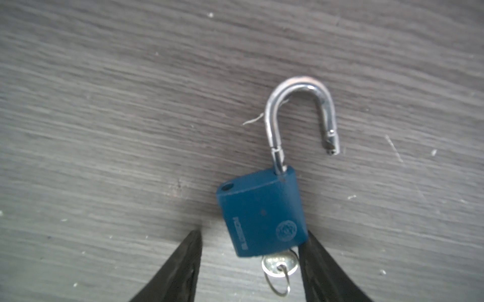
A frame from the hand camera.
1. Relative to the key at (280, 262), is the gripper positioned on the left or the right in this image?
left
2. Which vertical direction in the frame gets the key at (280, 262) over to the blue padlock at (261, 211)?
up
